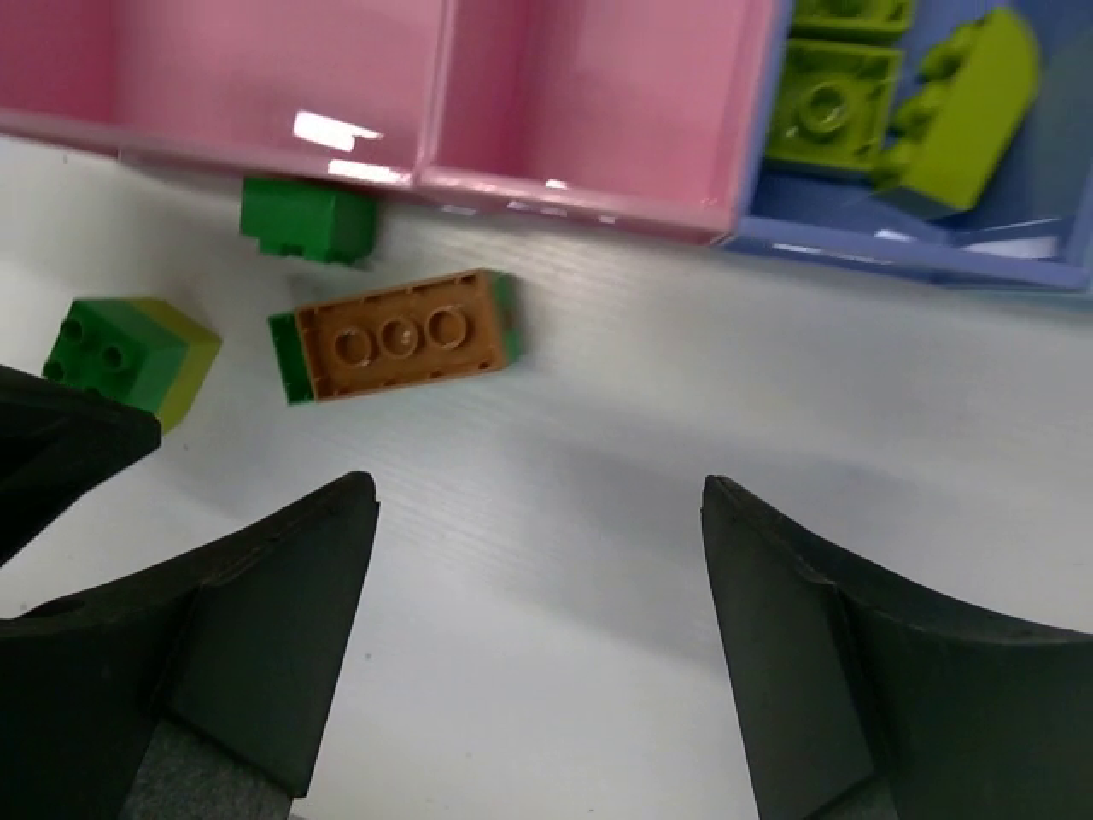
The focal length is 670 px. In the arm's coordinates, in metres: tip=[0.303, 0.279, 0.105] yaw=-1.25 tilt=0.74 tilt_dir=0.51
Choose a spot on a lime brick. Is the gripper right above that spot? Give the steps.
Lime brick: at (958, 127)
Going straight down, the gripper lands at: (590, 424)
Offset right in the picture ~ 0.102 m
Offset up in the picture ~ 0.087 m
Picture right, in the arm's axes = (cos(yaw), sin(yaw)) = (cos(-1.25), sin(-1.25)) = (0.315, -0.949)
Picture up, in the arm's axes = (-sin(yaw), cos(yaw)) = (0.949, 0.315)
Move = offset right * picture right + offset up * picture up = 0.102 * (0.315, -0.949) + 0.087 * (0.949, 0.315) = (0.115, -0.069) m
Target = tip + move = (0.303, 0.279) + (0.115, -0.069) = (0.418, 0.210) m
Distance to move = sqrt(0.115**2 + (-0.069)**2) = 0.134 m
Lined up (within 0.02 m)? 0.134 >= 0.02, so no
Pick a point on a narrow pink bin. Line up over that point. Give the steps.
Narrow pink bin: at (583, 110)
Going straight down, the gripper lands at: (590, 424)
Offset right in the picture ~ -0.002 m
Offset up in the picture ~ 0.105 m
Picture right, in the arm's axes = (cos(yaw), sin(yaw)) = (cos(-1.25), sin(-1.25)) = (0.315, -0.949)
Picture up, in the arm's axes = (-sin(yaw), cos(yaw)) = (0.949, 0.315)
Move = offset right * picture right + offset up * picture up = -0.002 * (0.315, -0.949) + 0.105 * (0.949, 0.315) = (0.099, 0.035) m
Target = tip + move = (0.303, 0.279) + (0.099, 0.035) = (0.402, 0.314) m
Distance to move = sqrt(0.099**2 + 0.035**2) = 0.105 m
Lined up to begin with (within 0.02 m)? 0.105 >= 0.02, so no
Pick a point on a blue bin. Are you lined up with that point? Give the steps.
Blue bin: at (1027, 238)
Going straight down, the gripper lands at: (590, 424)
Offset right in the picture ~ 0.113 m
Offset up in the picture ~ 0.058 m
Picture right, in the arm's axes = (cos(yaw), sin(yaw)) = (cos(-1.25), sin(-1.25)) = (0.315, -0.949)
Picture up, in the arm's axes = (-sin(yaw), cos(yaw)) = (0.949, 0.315)
Move = offset right * picture right + offset up * picture up = 0.113 * (0.315, -0.949) + 0.058 * (0.949, 0.315) = (0.091, -0.089) m
Target = tip + move = (0.303, 0.279) + (0.091, -0.089) = (0.394, 0.190) m
Distance to move = sqrt(0.091**2 + (-0.089)**2) = 0.127 m
Lined up (within 0.02 m)? 0.127 >= 0.02, so no
